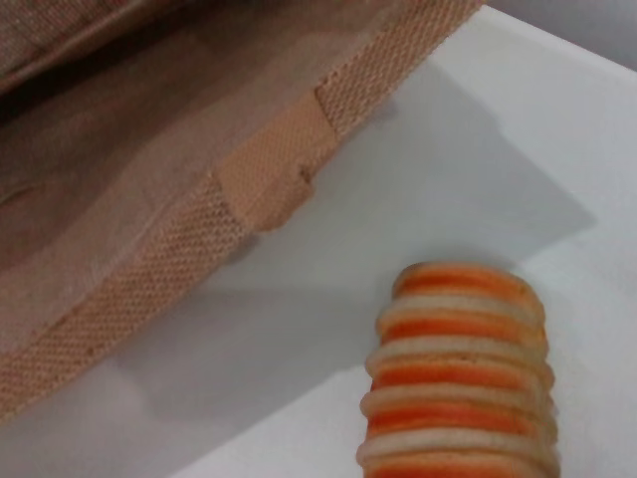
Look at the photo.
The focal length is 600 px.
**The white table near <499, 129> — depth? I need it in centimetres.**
About 26.9cm from the camera.

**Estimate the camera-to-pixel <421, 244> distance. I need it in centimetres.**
Approximately 24.2cm.

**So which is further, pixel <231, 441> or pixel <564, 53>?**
Pixel <564, 53> sits farther back.

